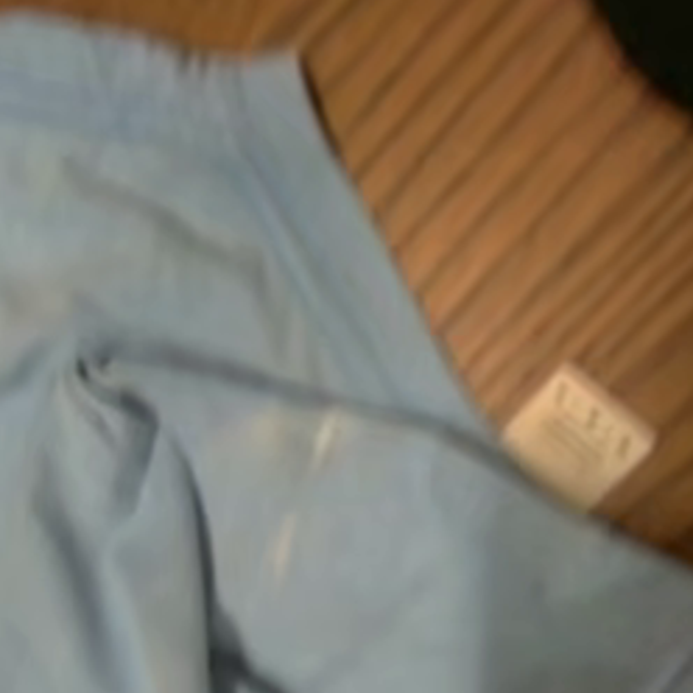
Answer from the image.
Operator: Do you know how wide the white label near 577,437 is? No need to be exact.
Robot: 1 inch.
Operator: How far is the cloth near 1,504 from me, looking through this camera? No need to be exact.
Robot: 10 inches.
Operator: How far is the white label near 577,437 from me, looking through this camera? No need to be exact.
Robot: 8 inches.
